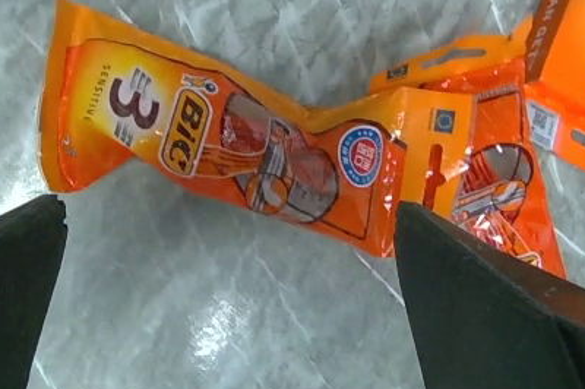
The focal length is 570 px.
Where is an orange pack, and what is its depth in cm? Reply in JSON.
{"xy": [127, 95], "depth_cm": 21.1}
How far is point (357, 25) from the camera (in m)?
0.268
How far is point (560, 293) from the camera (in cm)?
8.7
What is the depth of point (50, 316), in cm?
23.9
